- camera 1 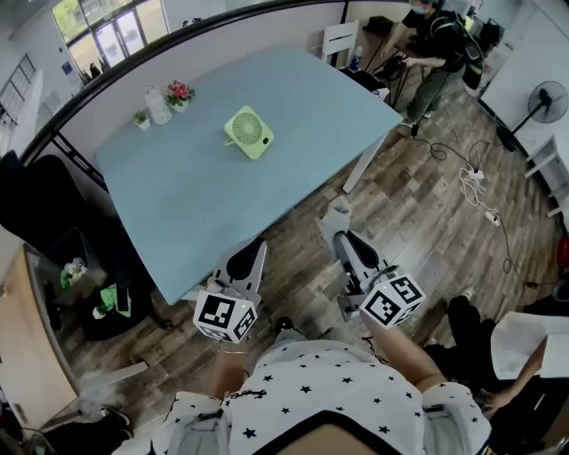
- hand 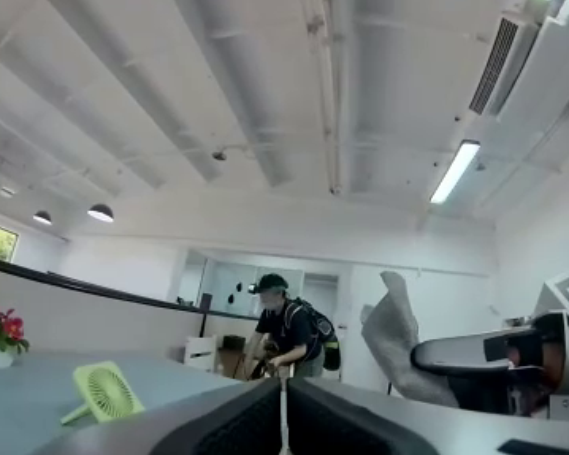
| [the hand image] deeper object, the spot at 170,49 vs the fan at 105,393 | the spot at 170,49 |
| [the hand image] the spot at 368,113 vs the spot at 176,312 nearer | the spot at 176,312 |
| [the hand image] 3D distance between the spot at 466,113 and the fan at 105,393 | 337 cm |
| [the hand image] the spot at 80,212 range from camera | 523 cm |
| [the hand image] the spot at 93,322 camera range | 73 cm |
